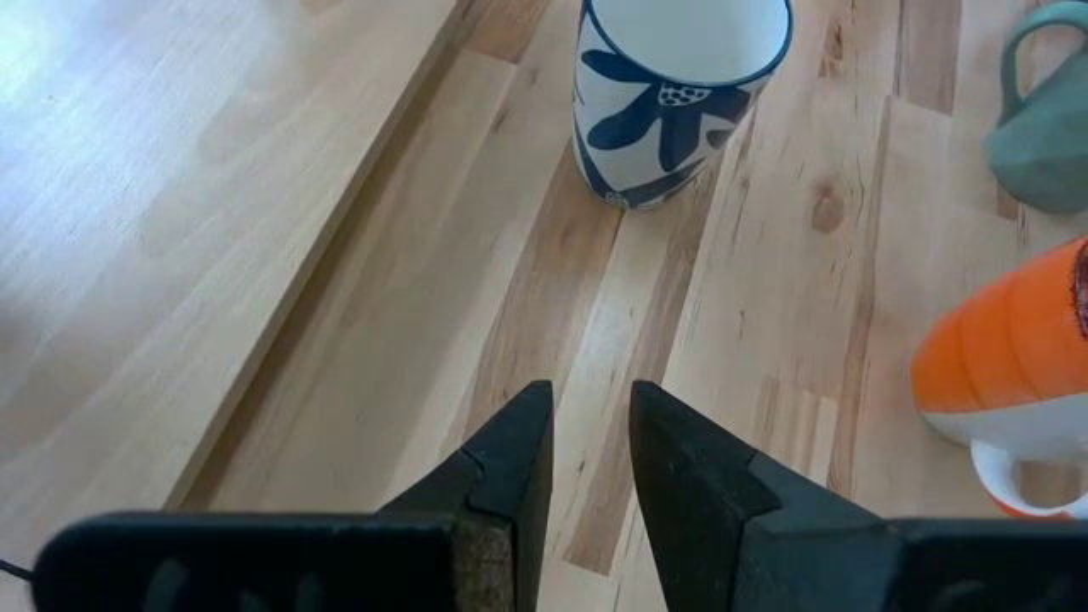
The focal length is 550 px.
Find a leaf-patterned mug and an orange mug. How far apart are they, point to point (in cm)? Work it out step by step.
Leaf-patterned mug: at (677, 60), depth ≈ 20.3 cm
Orange mug: at (998, 368), depth ≈ 21.6 cm
Difference across the image ≈ 17.5 cm
Depth difference = 21.6 − 20.3 = 1.3 cm
Distance = √(difference across the image² + depth difference²) = √(17.5² + 1.3²) = 17.5 cm
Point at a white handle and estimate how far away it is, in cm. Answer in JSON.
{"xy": [995, 464], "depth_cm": 23.1}
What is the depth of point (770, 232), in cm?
30.4
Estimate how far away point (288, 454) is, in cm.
24.3
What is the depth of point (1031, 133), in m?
0.307
